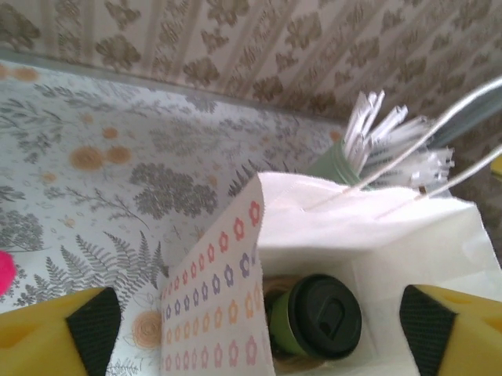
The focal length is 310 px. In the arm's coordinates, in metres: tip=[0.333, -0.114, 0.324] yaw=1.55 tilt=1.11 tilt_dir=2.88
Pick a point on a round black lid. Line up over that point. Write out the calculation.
Round black lid: at (323, 307)
Going straight down, the gripper lands at: (134, 367)
Gap right in the image ≈ 0.162 m
Gap up in the image ≈ 0.051 m
Image right, in the arm's axes = (cos(yaw), sin(yaw)) = (cos(1.55), sin(1.55)) = (0.021, 1.000)
Image up, in the arm's axes = (-sin(yaw), cos(yaw)) = (-1.000, 0.021)
Move = gap right * image right + gap up * image up = 0.162 * (0.021, 1.000) + 0.051 * (-1.000, 0.021) = (-0.048, 0.163) m
New position = tip + move = (0.333, -0.114) + (-0.048, 0.163) = (0.285, 0.049) m
Length of the move = sqrt((-0.048)^2 + 0.163^2) = 0.170 m
Already lined up (within 0.02 m)? 0.170 >= 0.02, so no
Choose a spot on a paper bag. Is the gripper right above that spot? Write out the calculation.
Paper bag: at (433, 242)
Going straight down, the gripper lands at: (134, 367)
Gap right in the image ≈ 0.215 m
Gap up in the image ≈ 0.090 m
Image right, in the arm's axes = (cos(yaw), sin(yaw)) = (cos(1.55), sin(1.55)) = (0.021, 1.000)
Image up, in the arm's axes = (-sin(yaw), cos(yaw)) = (-1.000, 0.021)
Move = gap right * image right + gap up * image up = 0.215 * (0.021, 1.000) + 0.090 * (-1.000, 0.021) = (-0.085, 0.217) m
New position = tip + move = (0.333, -0.114) + (-0.085, 0.217) = (0.248, 0.103) m
Length of the move = sqrt((-0.085)^2 + 0.217^2) = 0.233 m
Lined up (within 0.02 m)? 0.233 >= 0.02, so no
